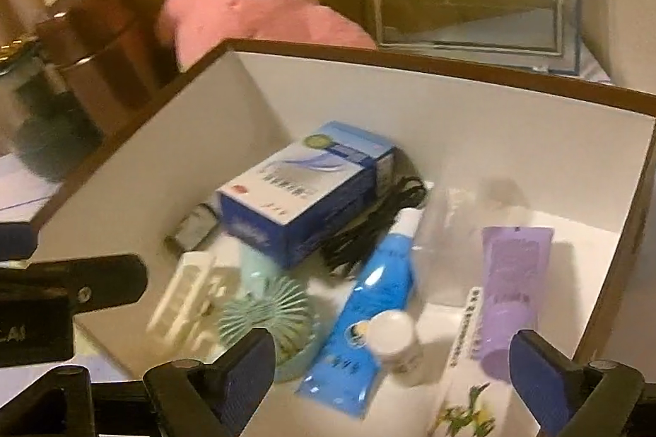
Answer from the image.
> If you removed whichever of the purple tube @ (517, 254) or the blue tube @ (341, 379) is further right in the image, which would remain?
the blue tube
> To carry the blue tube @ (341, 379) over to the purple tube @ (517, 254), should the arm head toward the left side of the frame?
no
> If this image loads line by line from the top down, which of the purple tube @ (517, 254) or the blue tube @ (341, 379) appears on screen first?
the purple tube
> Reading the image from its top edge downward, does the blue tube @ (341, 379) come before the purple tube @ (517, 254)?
no
